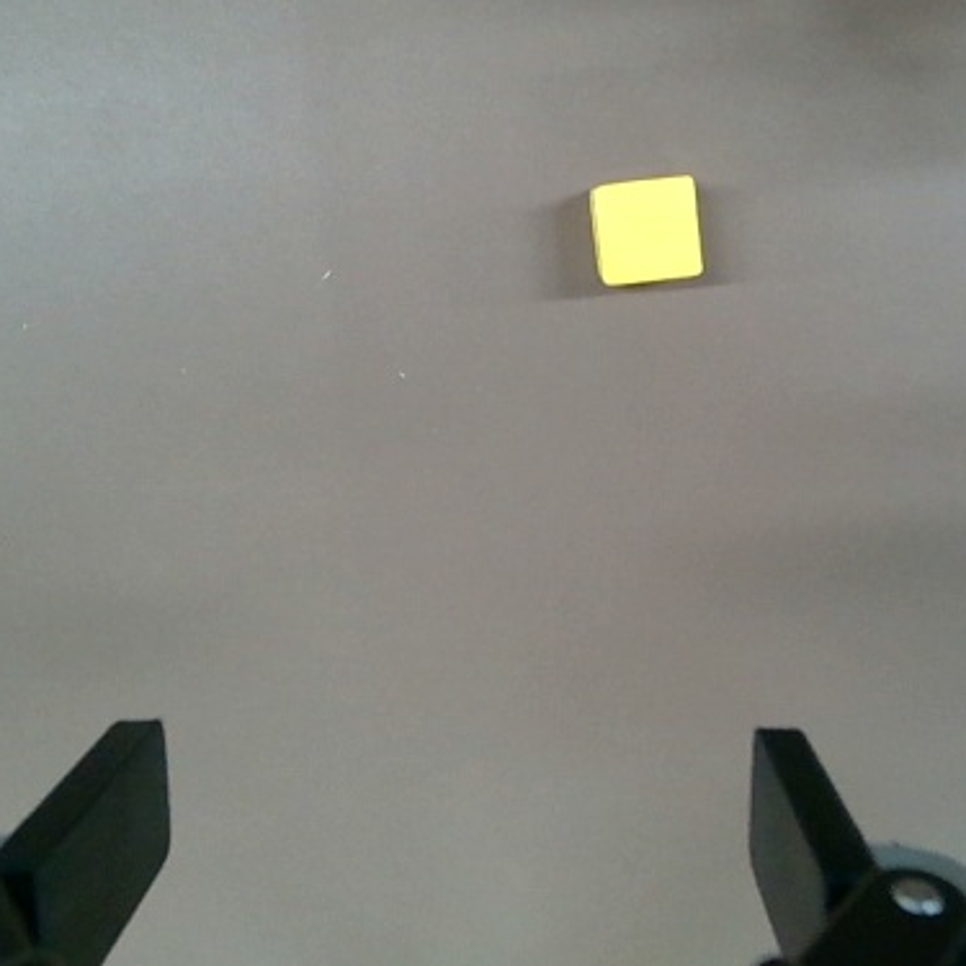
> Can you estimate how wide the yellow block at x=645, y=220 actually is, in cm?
Roughly 5.0 cm
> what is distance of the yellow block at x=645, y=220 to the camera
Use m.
Roughly 0.488 m
